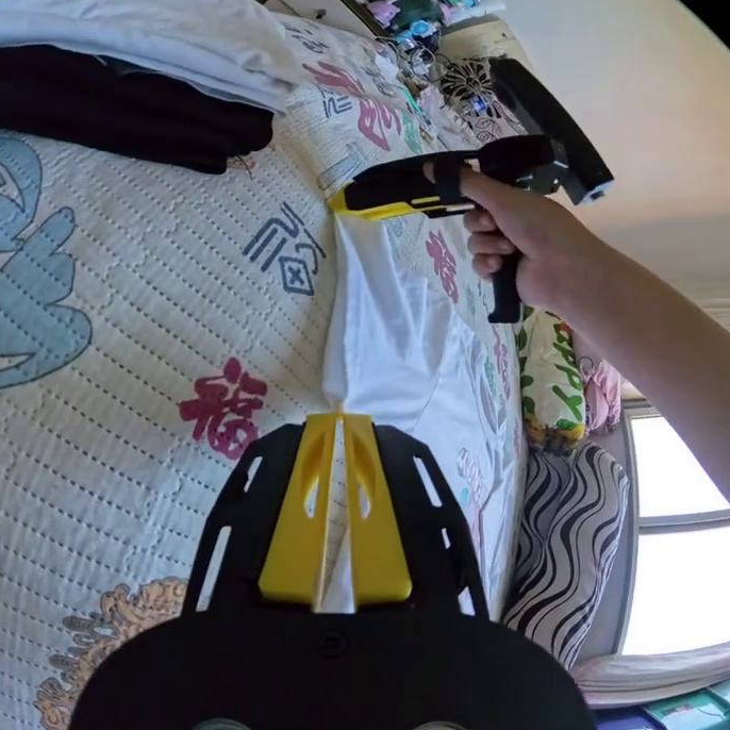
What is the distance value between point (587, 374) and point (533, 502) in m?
0.63

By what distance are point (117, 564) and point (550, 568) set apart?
1.16 m

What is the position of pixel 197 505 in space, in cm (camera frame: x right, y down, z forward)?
(-8.5, 7.0, 12.5)

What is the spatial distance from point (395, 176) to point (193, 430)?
8.73 inches

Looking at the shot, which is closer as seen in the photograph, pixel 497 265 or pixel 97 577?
pixel 97 577

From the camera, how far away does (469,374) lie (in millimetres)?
507

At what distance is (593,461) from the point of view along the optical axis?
3.248 ft

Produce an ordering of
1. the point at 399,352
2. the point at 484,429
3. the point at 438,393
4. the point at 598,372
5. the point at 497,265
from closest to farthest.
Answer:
the point at 497,265 → the point at 399,352 → the point at 438,393 → the point at 484,429 → the point at 598,372

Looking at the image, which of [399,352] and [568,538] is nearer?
[399,352]

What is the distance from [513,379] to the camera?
982 mm

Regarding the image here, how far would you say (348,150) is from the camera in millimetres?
314

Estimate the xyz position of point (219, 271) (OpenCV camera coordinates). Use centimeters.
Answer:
(-8.3, -5.6, 15.9)

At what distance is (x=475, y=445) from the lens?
475 mm

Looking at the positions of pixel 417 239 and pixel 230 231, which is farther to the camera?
pixel 417 239

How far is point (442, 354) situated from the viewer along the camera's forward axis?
408 millimetres

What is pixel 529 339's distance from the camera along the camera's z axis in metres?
1.24

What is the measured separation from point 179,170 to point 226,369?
133 mm

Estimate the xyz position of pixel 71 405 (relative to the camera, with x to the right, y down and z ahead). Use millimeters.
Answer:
(-126, 13, 89)

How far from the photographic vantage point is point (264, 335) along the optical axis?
6.93 inches

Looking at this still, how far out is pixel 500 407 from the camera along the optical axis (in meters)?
0.69

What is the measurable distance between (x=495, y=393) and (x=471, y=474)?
10.59 inches

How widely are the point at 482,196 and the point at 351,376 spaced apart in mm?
164

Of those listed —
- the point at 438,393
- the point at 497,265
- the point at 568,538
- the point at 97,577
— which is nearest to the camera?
the point at 97,577
